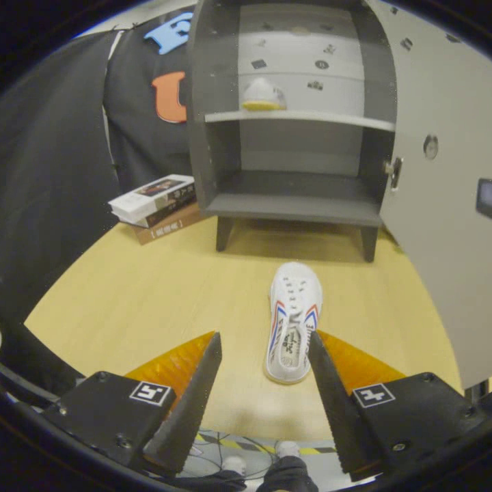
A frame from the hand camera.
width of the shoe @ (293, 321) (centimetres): 6.6
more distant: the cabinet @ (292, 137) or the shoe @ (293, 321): cabinet
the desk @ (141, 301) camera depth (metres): 0.366
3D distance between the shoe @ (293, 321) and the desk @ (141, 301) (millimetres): 278
